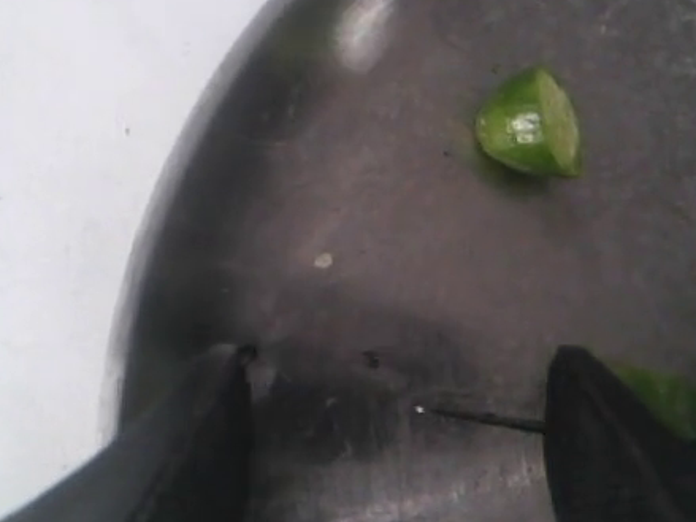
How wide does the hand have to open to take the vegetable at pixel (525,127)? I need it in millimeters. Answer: Probably around 20 millimeters.
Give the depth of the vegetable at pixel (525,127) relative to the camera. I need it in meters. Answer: I'd estimate 0.15 meters.
